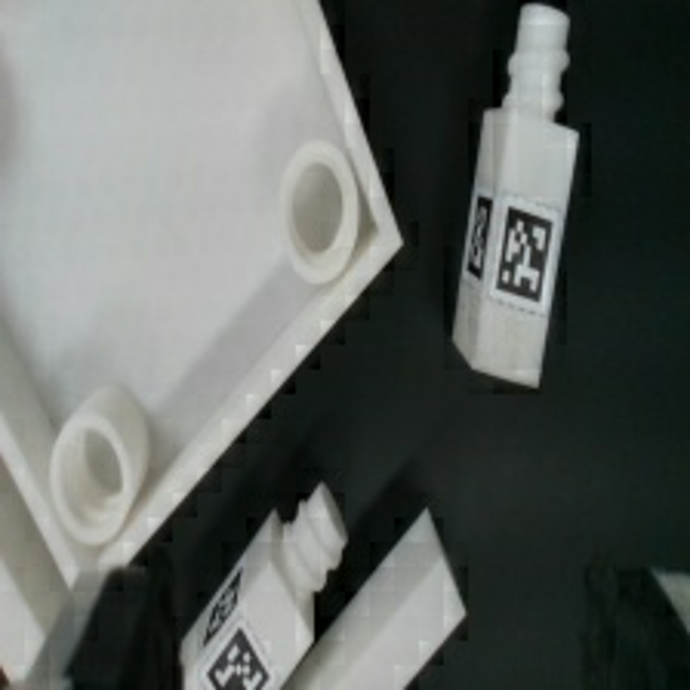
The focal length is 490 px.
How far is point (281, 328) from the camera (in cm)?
22.8
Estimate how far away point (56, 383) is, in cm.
22.2
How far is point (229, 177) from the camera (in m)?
0.22
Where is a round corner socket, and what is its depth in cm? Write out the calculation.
Position in the image: (318, 198)
Edge pixels: (281, 212), (358, 212)
Size in pixels = 358 - 281 = 77 px
Real size ≈ 3.2 cm
Depth = focal length · real size / size in pixels = 490 · 3.2 / 77 = 20.4 cm
